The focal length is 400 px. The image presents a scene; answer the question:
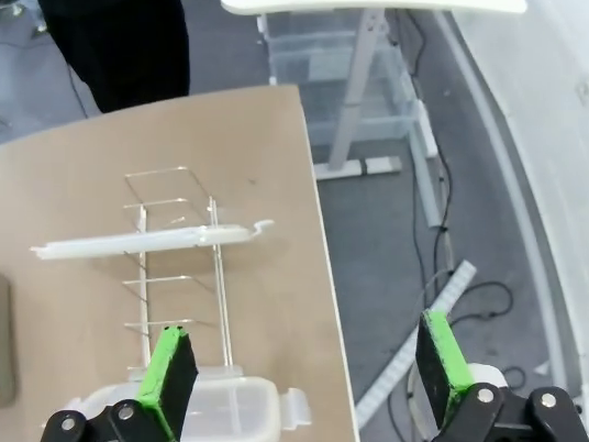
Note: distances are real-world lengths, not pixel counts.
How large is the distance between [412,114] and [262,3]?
3.768 ft

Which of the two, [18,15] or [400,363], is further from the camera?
[18,15]

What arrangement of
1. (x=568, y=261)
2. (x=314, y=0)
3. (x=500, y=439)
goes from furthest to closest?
(x=568, y=261)
(x=314, y=0)
(x=500, y=439)

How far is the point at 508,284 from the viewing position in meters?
1.435

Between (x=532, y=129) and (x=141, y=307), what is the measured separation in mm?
1516

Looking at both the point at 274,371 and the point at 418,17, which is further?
the point at 418,17

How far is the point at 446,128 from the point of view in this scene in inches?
68.13

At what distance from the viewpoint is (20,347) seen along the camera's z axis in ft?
1.309

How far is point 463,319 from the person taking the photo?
4.560 feet

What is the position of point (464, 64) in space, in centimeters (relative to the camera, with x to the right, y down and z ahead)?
(85.1, -80.9, 180.5)

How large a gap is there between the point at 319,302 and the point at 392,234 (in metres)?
1.128

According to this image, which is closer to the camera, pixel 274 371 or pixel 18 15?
pixel 274 371

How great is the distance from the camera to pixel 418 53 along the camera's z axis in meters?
1.919

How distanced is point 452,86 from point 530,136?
58.7 cm

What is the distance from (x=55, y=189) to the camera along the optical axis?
48.3 centimetres

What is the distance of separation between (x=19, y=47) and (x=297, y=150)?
7.438 ft

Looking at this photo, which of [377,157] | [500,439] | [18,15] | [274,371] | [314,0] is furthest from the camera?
[18,15]

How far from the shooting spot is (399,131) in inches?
66.87

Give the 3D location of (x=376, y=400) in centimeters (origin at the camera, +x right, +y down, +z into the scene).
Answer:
(27.7, 61.7, 125.8)

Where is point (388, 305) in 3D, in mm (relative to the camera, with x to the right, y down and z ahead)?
(341, 306, 1405)

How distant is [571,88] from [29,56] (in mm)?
2571

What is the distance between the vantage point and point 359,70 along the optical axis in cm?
103.3

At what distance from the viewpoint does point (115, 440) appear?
0.084 meters
